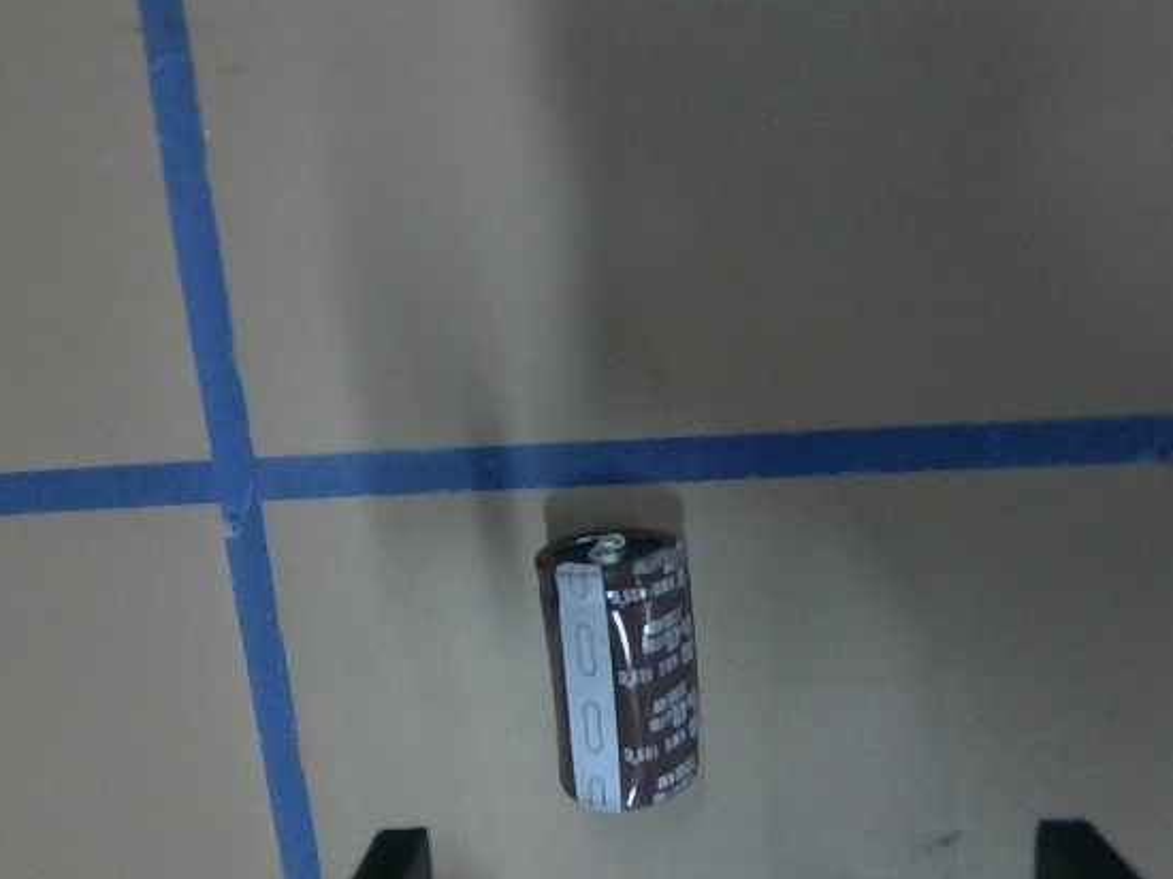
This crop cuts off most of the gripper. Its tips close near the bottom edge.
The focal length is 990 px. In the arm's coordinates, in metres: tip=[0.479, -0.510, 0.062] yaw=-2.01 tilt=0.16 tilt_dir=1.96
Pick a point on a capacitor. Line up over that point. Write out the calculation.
Capacitor: pixel (619, 670)
Where the gripper would land: (732, 692)
Error right in the image: about -0.021 m
Error up in the image: about 0.018 m
Image right, in the arm's axes = (cos(yaw), sin(yaw)) = (cos(-2.01), sin(-2.01)) = (-0.425, -0.905)
Image up, in the arm's axes = (-sin(yaw), cos(yaw)) = (0.905, -0.425)
Move = error right * image right + error up * image up = -0.021 * (-0.425, -0.905) + 0.018 * (0.905, -0.425) = (0.025, 0.011) m
New position = tip + move = (0.479, -0.510) + (0.025, 0.011) = (0.504, -0.499) m
Length of the move = sqrt(0.025^2 + 0.011^2) = 0.027 m
Lined up before moving (within 0.02 m)? 0.027 >= 0.02, so no
